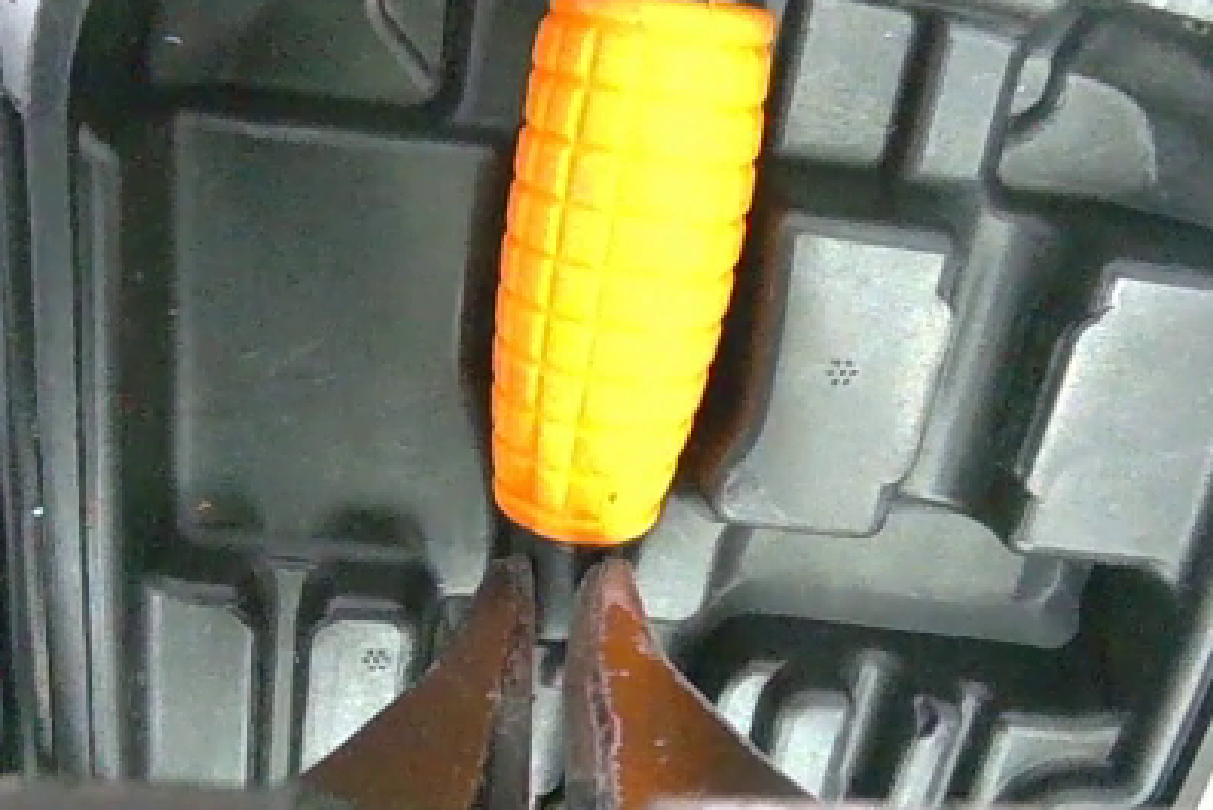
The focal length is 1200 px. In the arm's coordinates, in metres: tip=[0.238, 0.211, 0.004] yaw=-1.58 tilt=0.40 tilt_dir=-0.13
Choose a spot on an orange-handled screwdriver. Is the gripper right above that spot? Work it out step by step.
Orange-handled screwdriver: pixel (633, 255)
Where the gripper would land: (546, 550)
Offset right in the image ≈ 0.008 m
Offset up in the image ≈ 0.050 m
Image right, in the arm's axes = (cos(yaw), sin(yaw)) = (cos(-1.58), sin(-1.58)) = (-0.009, -1.000)
Image up, in the arm's axes = (-sin(yaw), cos(yaw)) = (1.000, -0.009)
Move = offset right × image right + offset up × image up = 0.008 × (-0.009, -1.000) + 0.050 × (1.000, -0.009) = (0.050, -0.008) m
Target = tip + move = (0.238, 0.211) + (0.050, -0.008) = (0.288, 0.203) m
Distance to move = √(0.050² + (-0.008)²) = 0.051 m
Lined up (within 0.02 m)? 0.051 ≥ 0.02, so no
